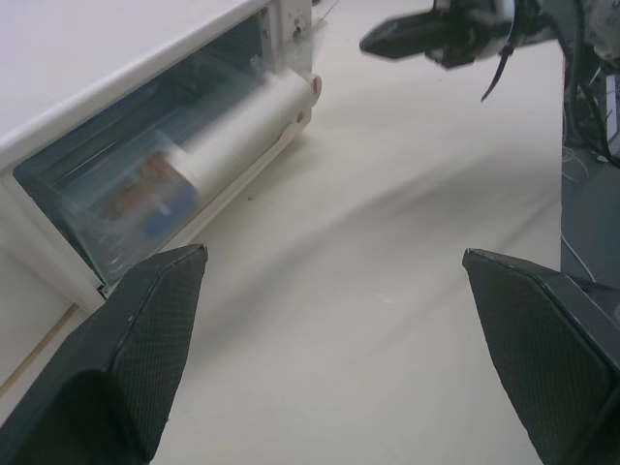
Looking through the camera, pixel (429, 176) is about 41.1 cm away.
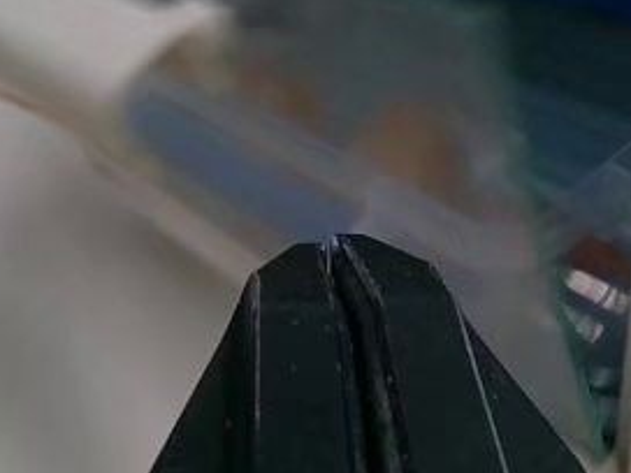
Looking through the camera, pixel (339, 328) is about 7.6 cm away.
